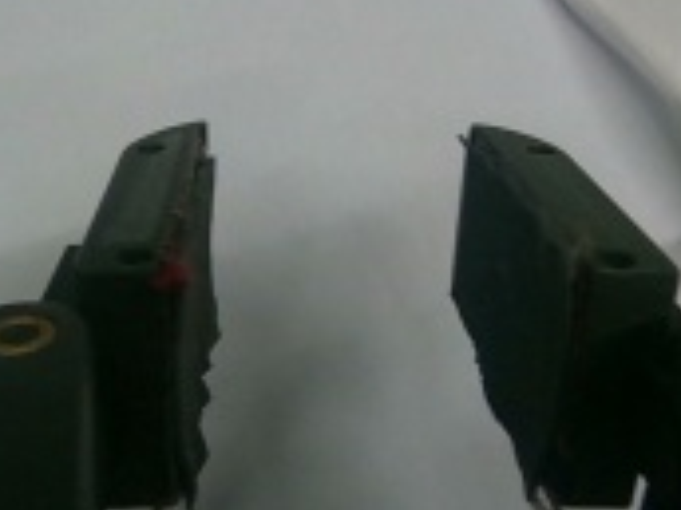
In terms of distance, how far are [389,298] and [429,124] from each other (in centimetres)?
3.5

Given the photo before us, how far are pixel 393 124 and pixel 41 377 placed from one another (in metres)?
0.10

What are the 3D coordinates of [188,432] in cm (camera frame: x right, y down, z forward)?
(-1.5, 1.7, 8.4)

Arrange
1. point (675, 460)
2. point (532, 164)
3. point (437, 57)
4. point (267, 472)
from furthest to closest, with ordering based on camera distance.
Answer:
point (437, 57)
point (267, 472)
point (532, 164)
point (675, 460)

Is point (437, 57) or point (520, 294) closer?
point (520, 294)

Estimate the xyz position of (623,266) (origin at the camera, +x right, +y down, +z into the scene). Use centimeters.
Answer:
(2.5, 0.1, 8.0)

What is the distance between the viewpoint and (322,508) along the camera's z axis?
0.405 feet

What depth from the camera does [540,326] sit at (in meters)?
0.09

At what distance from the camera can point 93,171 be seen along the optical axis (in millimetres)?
142

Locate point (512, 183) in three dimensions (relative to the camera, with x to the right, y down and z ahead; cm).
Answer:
(1.8, -0.8, 9.4)

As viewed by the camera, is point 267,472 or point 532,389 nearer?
point 532,389

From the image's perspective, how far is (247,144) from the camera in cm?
14.9

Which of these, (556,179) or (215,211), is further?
(215,211)

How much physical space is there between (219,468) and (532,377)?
0.05 m

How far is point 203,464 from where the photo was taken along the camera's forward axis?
0.406ft

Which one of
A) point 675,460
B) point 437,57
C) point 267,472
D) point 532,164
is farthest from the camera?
point 437,57

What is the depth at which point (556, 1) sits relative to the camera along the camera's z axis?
0.566ft

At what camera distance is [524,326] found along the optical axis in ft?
0.29

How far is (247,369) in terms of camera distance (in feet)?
0.43

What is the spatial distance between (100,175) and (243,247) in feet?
0.09

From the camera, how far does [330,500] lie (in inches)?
4.88

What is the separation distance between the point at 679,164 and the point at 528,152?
0.227 ft
